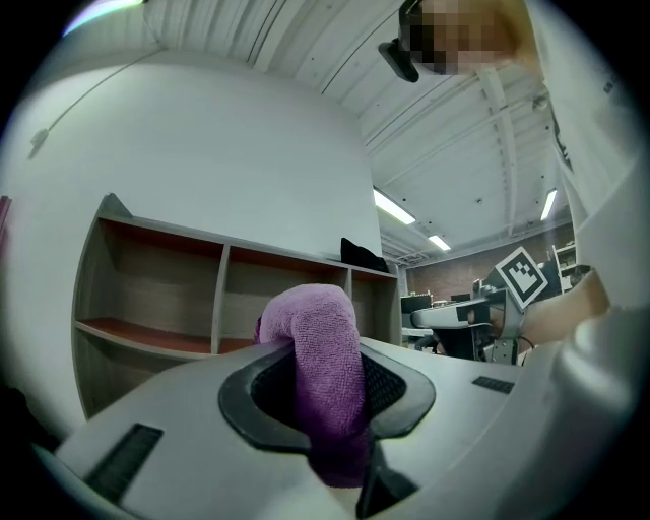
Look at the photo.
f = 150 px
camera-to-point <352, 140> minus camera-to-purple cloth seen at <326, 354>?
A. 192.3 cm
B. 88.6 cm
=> B
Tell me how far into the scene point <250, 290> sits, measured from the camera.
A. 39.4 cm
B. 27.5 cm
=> A
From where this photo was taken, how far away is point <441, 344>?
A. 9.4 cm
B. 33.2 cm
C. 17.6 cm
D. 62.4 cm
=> C
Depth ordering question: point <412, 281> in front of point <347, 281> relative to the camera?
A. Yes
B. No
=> B
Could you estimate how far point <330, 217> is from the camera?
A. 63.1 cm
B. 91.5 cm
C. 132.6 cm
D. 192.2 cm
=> A
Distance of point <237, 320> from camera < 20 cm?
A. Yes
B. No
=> B
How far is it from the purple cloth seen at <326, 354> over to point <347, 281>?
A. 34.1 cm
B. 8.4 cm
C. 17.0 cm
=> A
